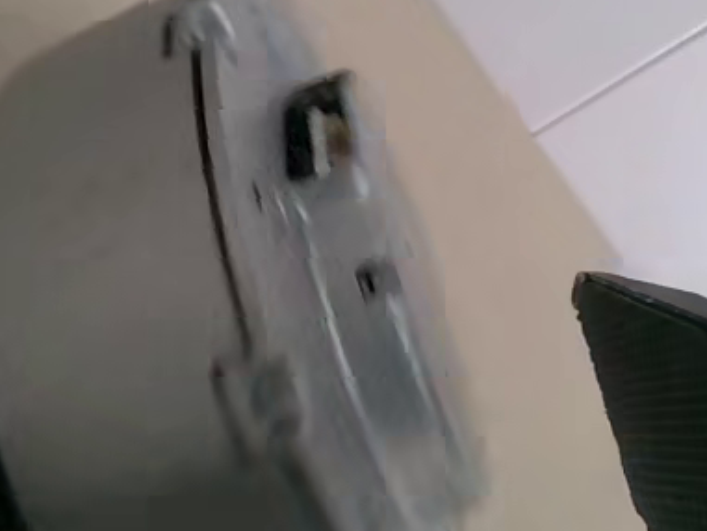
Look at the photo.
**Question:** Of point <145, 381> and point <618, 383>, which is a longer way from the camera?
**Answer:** Point <618, 383>

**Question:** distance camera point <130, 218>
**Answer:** 62 mm

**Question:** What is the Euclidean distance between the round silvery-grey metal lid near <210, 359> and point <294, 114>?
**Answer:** 33 mm

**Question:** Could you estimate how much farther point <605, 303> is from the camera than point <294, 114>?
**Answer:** 20 mm

